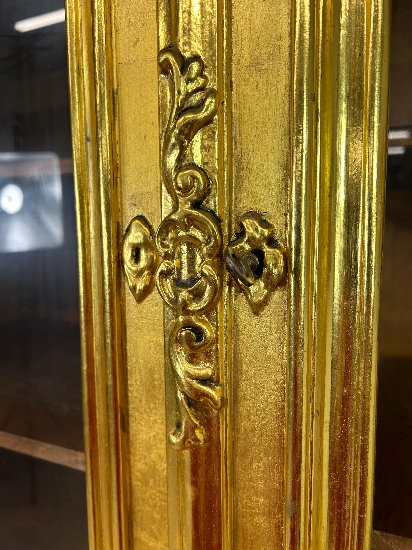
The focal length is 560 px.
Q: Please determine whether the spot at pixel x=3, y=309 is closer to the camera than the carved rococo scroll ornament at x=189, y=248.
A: no
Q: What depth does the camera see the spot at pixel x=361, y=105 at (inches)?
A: approximately 10.6 inches
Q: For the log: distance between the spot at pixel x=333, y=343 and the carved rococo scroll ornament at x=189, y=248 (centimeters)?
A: approximately 9.2 centimeters
